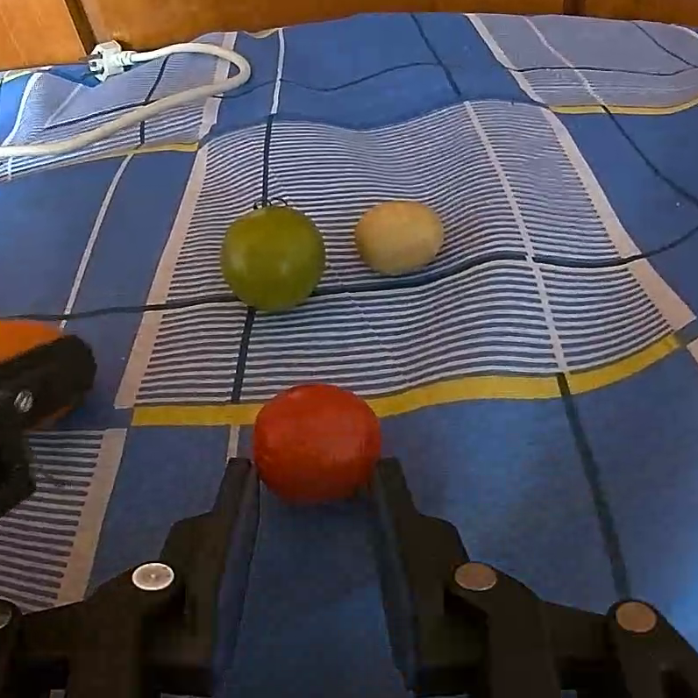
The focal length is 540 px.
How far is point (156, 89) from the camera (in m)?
0.296
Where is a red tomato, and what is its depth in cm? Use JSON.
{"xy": [317, 452], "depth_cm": 11.4}
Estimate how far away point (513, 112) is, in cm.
22.5
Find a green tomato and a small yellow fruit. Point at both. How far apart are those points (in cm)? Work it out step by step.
Green tomato: pixel (274, 258), depth ≈ 16.0 cm
Small yellow fruit: pixel (399, 238), depth ≈ 16.5 cm
Gap in the image plane ≈ 3.9 cm
Depth gap = 16.5 - 16.0 = 0.5 cm
Distance = sqrt(gap in the image plane^2 + depth gap^2) = sqrt(3.9^2 + 0.5^2) = 3.9 cm
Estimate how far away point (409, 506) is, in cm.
10.0
